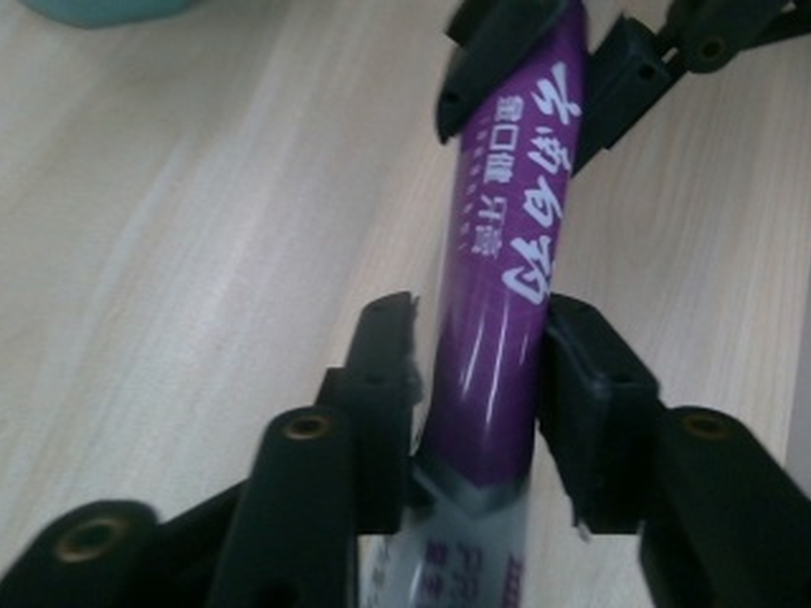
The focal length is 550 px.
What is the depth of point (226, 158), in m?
0.177
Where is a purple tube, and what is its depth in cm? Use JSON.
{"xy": [518, 138], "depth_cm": 10.3}
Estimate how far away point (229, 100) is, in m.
0.182
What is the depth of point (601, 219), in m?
0.202
